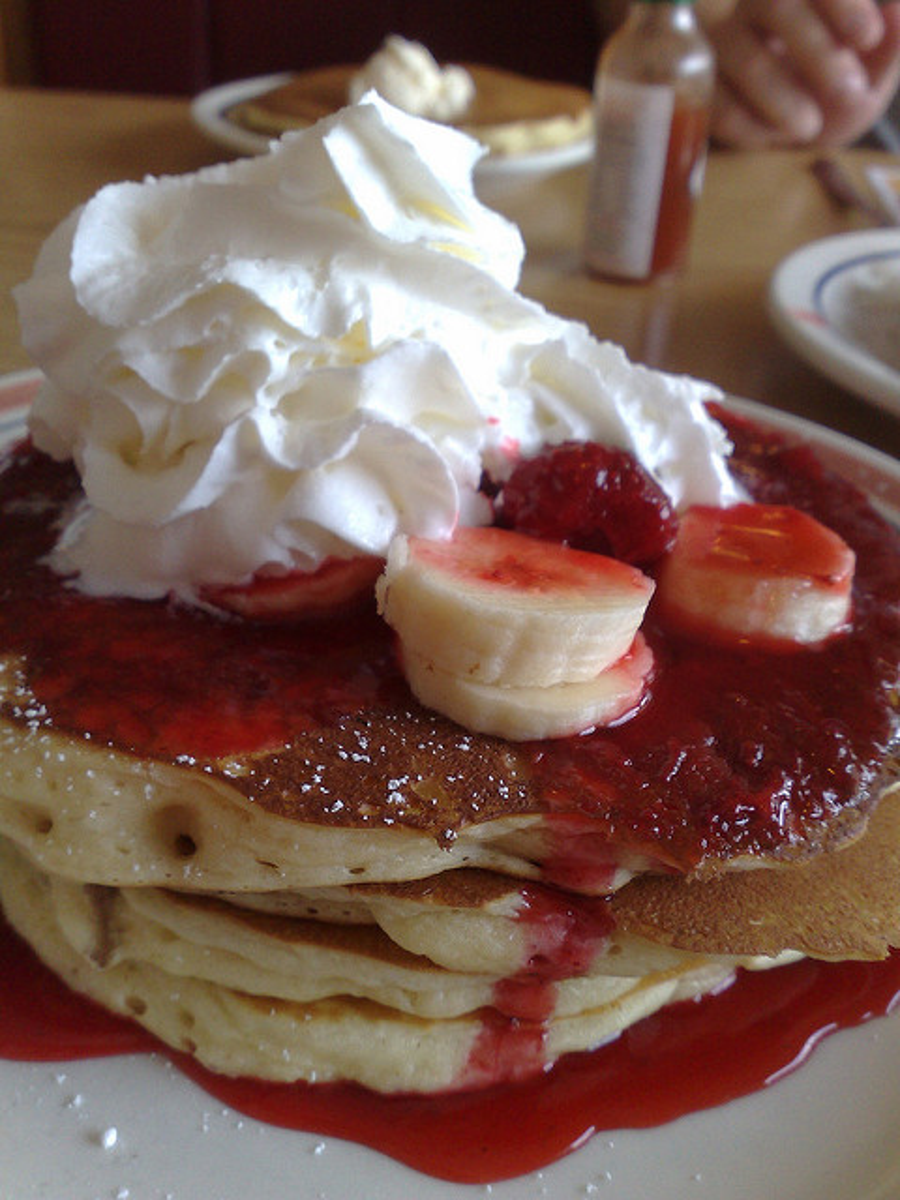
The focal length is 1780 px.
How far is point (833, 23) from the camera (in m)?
1.152
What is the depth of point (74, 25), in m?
1.330
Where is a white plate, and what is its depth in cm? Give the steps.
Location: (252, 141)
Edges: (192, 107), (585, 160)
Size in pixels = √((585 − 192)² + (160 − 107)²) = 397 px
True size ≈ 22.4 cm
Distance = focal length × true size / size in pixels = 1780 × 22.4 / 397 = 100.4 cm
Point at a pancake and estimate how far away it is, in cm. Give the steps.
Location: (486, 117)
Edges: (235, 105), (587, 113)
Size in pixels = √((587 − 235)² + (113 − 105)²) = 352 px
True size ≈ 21.1 cm
Distance = focal length × true size / size in pixels = 1780 × 21.1 / 352 = 106.7 cm
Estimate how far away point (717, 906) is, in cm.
53.1
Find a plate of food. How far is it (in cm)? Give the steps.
Location: (480, 109)
Edges: (195, 98), (589, 120)
Size in pixels = √((589 − 195)² + (120 − 98)²) = 395 px
True size ≈ 23.5 cm
Distance = focal length × true size / size in pixels = 1780 × 23.5 / 395 = 105.9 cm
